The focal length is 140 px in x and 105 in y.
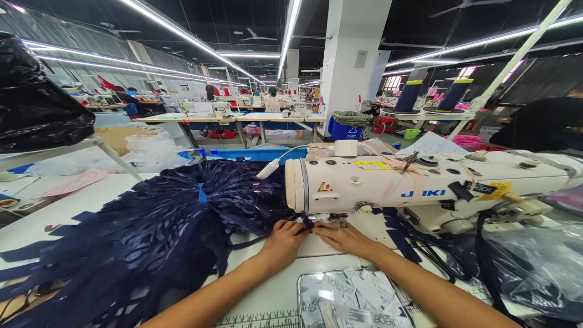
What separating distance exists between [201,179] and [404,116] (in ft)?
2.33

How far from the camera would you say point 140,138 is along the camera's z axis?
58.2 cm

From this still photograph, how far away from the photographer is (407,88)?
16.74 inches

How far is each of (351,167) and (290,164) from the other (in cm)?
9.6

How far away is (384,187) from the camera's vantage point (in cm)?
21.0

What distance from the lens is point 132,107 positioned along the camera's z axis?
3.86 m

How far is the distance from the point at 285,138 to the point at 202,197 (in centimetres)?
219.3

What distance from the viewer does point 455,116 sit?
1.605ft

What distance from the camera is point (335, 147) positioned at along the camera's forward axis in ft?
0.90

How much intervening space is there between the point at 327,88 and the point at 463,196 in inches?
108.18

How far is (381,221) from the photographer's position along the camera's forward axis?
38.2 centimetres

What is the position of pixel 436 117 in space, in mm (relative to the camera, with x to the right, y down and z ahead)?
(467, -210, 489)

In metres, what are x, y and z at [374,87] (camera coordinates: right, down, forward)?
(1.311, -1.746, 2.489)

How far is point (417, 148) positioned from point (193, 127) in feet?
8.05

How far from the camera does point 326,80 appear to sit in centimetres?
230.9

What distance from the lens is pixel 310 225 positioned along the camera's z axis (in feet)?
1.17

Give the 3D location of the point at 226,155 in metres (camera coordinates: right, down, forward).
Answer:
(-0.423, -0.068, 0.851)
